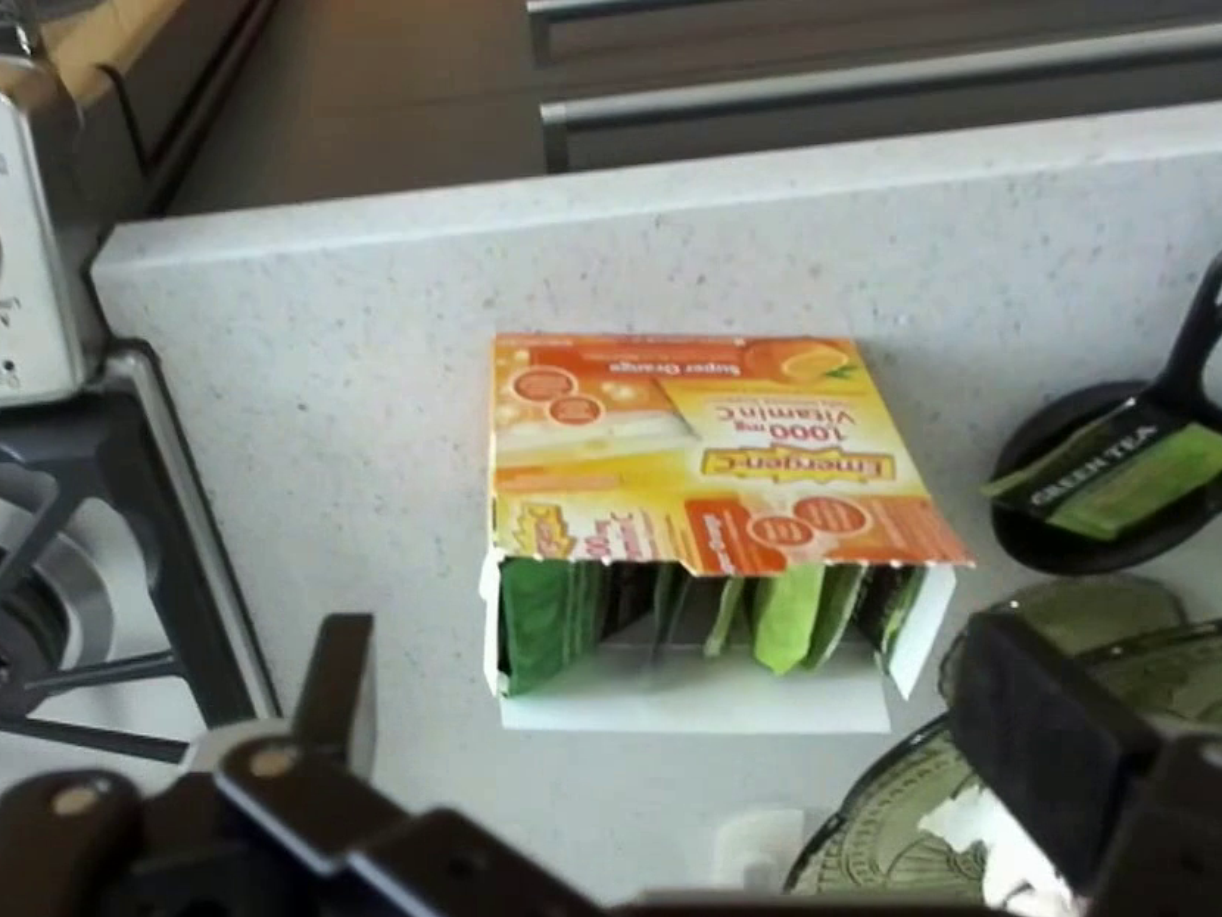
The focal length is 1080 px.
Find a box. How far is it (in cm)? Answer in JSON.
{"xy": [701, 454], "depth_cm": 35.1}
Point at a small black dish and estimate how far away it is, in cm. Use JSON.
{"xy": [1054, 549], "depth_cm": 45.4}
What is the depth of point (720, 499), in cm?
33.2
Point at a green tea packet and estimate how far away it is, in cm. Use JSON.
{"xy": [785, 608], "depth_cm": 34.5}
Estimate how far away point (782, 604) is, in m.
0.344
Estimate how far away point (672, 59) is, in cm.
46.8
